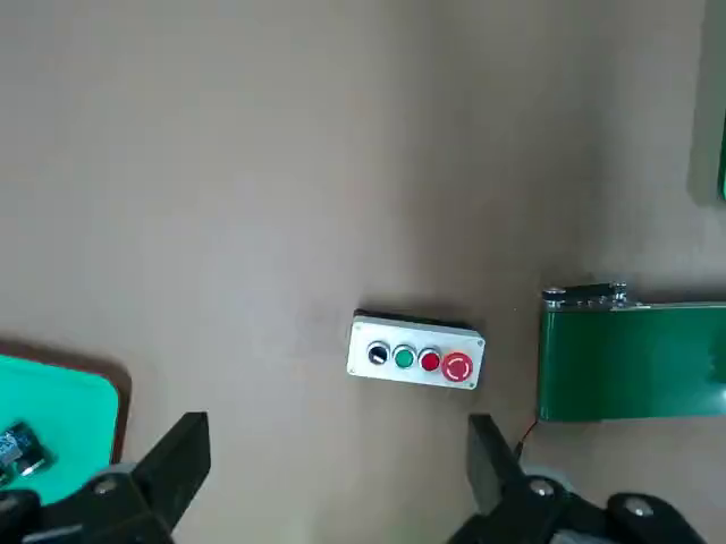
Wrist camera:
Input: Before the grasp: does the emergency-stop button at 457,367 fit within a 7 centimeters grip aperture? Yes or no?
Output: Yes.
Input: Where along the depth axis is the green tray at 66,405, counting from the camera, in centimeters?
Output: 62.3 centimeters.
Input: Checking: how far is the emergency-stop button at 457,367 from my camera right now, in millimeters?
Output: 546 millimeters.
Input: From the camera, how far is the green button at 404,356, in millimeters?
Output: 552 millimeters.
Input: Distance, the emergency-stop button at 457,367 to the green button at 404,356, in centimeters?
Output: 6.7 centimeters.
